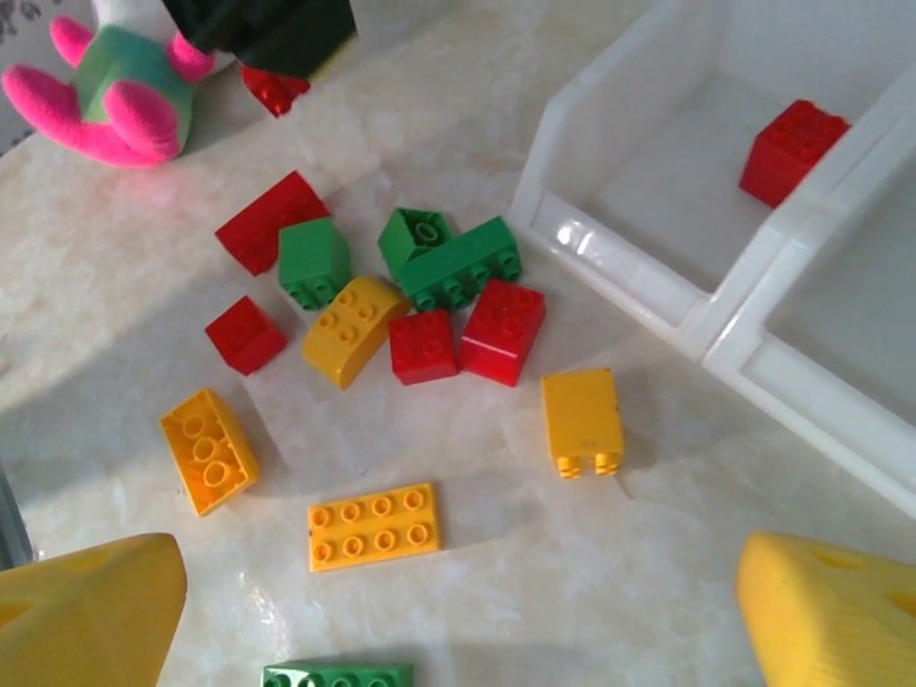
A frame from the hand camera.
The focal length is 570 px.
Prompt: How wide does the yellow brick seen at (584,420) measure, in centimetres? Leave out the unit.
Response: 3.2

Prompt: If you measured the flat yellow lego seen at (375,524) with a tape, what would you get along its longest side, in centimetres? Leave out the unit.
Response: 6.5

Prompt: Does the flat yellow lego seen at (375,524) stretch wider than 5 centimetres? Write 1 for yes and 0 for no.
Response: 0

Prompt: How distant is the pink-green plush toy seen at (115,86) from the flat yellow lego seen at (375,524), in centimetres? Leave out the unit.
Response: 32.1

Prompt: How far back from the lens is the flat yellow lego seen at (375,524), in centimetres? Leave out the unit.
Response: 27.0

